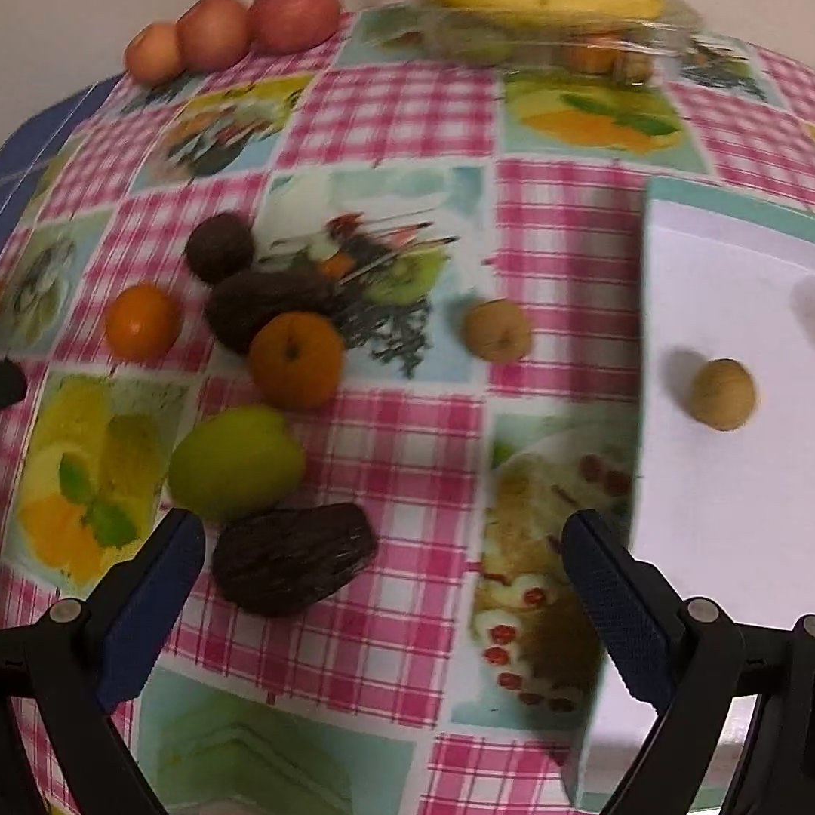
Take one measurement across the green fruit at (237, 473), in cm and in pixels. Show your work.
True size ≈ 3.5 cm
Opposite edges: (212, 417), (255, 513)
Apparent size = √((255 − 212)² + (513 − 417)²) = 105 px
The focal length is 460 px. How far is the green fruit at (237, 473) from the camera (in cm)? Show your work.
Depth = focal length × true size ÷ apparent size = 460 × 3.5 ÷ 105 = 15.3 cm
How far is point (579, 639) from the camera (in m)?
0.13
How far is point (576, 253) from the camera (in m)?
0.18
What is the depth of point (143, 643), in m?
0.07
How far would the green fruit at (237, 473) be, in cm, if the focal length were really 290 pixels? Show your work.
Depth = focal length × true size ÷ apparent size = 290 × 3.5 ÷ 105 = 9.7 cm
